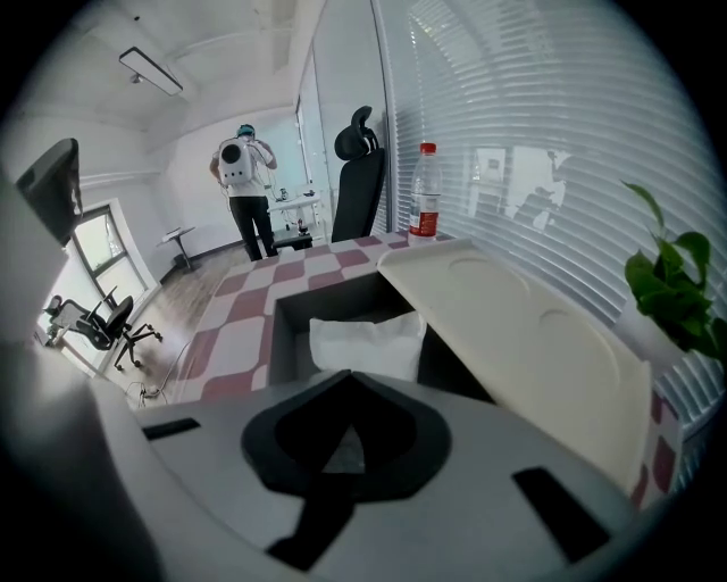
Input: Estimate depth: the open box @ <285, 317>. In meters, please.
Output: 0.175
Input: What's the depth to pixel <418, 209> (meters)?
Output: 0.334
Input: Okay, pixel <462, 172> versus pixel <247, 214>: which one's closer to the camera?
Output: pixel <462, 172>
